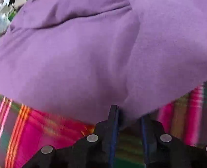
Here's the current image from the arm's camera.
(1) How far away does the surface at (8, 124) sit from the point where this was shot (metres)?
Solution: I'd estimate 0.222 metres.
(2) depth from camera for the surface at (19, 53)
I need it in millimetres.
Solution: It's 243 millimetres away.
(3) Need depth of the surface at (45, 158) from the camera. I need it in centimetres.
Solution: The depth is 6.8 centimetres.
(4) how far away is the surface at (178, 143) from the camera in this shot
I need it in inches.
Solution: Close to 2.7 inches.
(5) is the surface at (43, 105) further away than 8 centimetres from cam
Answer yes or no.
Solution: yes
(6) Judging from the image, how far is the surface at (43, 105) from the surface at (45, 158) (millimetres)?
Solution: About 113 millimetres apart.
